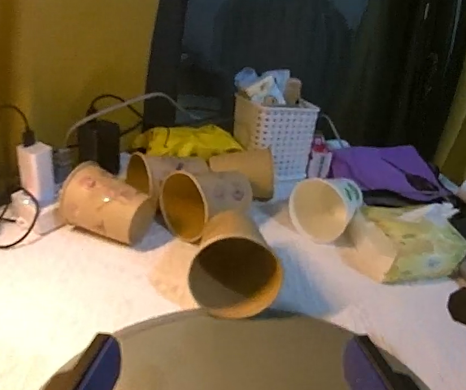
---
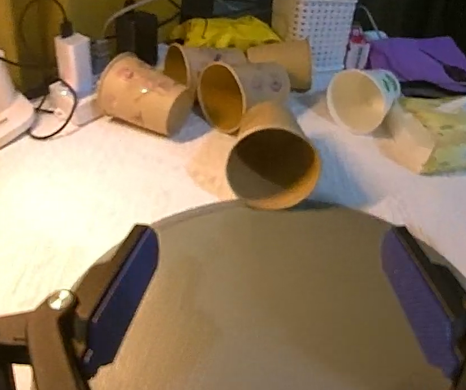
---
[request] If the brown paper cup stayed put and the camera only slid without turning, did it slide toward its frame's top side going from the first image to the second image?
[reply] No.
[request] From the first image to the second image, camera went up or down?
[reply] Down.
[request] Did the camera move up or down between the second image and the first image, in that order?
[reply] Up.
